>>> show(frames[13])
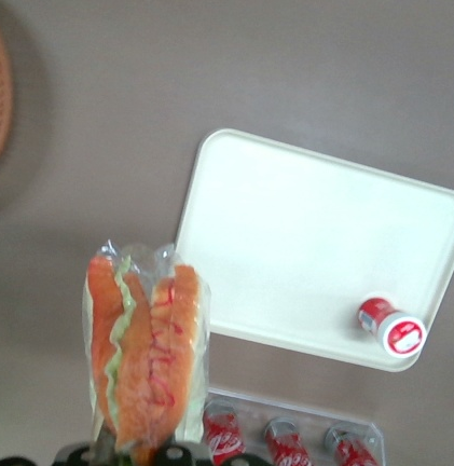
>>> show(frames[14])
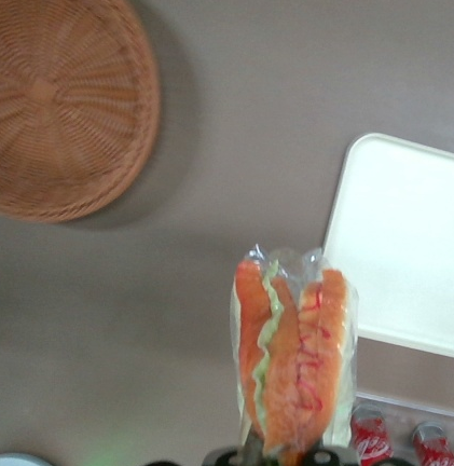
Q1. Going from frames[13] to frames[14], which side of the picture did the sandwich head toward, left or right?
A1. right

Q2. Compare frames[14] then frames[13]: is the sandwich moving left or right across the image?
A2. left

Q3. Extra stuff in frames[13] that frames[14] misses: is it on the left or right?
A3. right

